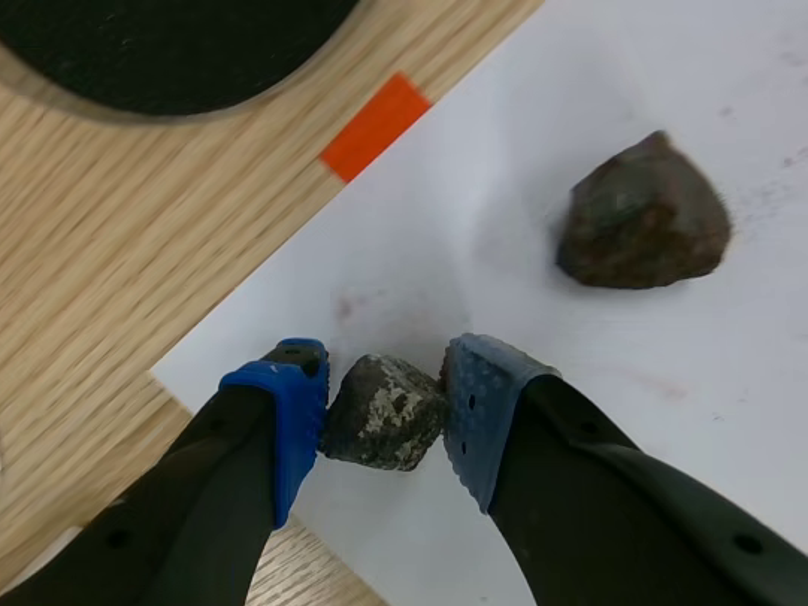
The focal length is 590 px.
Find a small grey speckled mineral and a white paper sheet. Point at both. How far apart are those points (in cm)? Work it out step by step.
Small grey speckled mineral: at (387, 411), depth ≈ 11.3 cm
White paper sheet: at (430, 250), depth ≈ 11.1 cm
Difference in the image plane ≈ 3.2 cm
Depth difference = 11.3 - 11.1 = 0.2 cm
Distance = √(difference in the image plane² + depth difference²) = √(3.2² + 0.2²) = 3.2 cm
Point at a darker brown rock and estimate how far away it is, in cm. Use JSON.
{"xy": [650, 224], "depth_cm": 8.6}
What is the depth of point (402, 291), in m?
0.12
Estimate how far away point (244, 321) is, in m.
0.12
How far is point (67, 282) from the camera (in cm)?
12.2
